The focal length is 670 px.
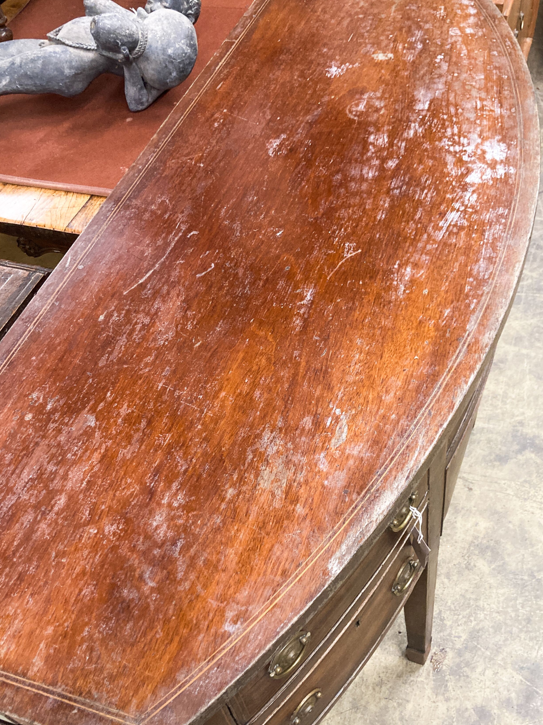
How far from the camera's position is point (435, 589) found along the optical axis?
1461 mm

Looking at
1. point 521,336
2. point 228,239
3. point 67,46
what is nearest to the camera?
point 228,239

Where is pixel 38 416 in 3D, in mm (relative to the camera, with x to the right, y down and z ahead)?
(-289, 67, 842)

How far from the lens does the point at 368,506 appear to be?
70 cm

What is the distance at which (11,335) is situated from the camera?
0.94 meters

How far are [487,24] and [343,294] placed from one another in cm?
73

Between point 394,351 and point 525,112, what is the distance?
0.54 m

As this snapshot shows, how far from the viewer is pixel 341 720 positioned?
139cm

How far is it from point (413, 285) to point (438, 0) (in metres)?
0.80

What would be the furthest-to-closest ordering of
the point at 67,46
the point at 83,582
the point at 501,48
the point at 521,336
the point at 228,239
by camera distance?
the point at 521,336, the point at 67,46, the point at 501,48, the point at 228,239, the point at 83,582

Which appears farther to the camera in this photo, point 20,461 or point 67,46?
point 67,46

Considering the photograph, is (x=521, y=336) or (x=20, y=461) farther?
(x=521, y=336)

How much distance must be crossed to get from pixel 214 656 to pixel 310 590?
4.3 inches

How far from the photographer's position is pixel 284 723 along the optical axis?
0.85 meters

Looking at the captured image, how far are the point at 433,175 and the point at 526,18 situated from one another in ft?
5.47

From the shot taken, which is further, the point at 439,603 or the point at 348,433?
the point at 439,603

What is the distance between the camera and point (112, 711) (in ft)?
1.98

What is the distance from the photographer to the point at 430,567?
45.6 inches

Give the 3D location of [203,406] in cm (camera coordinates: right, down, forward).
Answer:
(-8, 5, 81)

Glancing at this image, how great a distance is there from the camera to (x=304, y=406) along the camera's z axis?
786 millimetres

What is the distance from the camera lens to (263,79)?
4.13ft

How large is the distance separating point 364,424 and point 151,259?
0.43 metres

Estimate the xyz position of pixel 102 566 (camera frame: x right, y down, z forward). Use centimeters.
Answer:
(-17, 21, 69)
